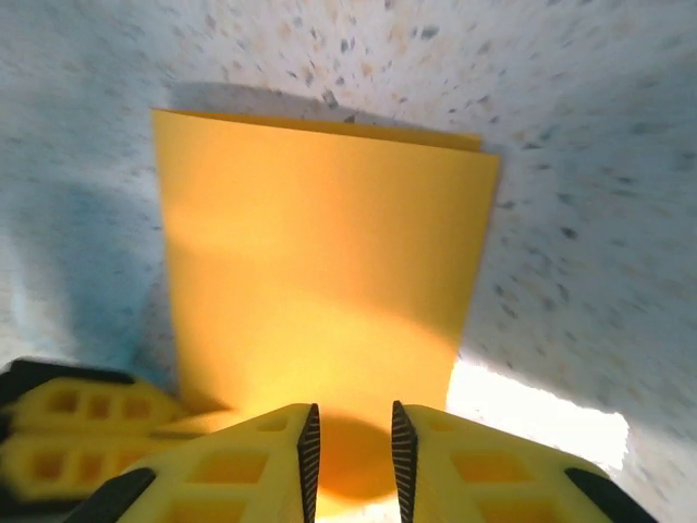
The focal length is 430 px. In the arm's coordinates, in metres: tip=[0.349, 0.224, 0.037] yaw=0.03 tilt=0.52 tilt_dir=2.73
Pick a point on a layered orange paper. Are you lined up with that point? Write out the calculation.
Layered orange paper: at (325, 242)
Where the gripper would land: (401, 372)
Error right in the image ≈ -0.021 m
Error up in the image ≈ 0.035 m
Image right, in the arm's axes = (cos(yaw), sin(yaw)) = (cos(0.03), sin(0.03)) = (1.000, 0.030)
Image up, in the arm's axes = (-sin(yaw), cos(yaw)) = (-0.030, 1.000)
Move = error right · image right + error up · image up = -0.021 · (1.000, 0.030) + 0.035 · (-0.030, 1.000) = (-0.022, 0.034) m
New position = tip + move = (0.349, 0.224) + (-0.022, 0.034) = (0.327, 0.258) m
Length of the move = √((-0.022)² + 0.034²) = 0.040 m
Lined up (within 0.02 m)? 0.040 ≥ 0.02, so no
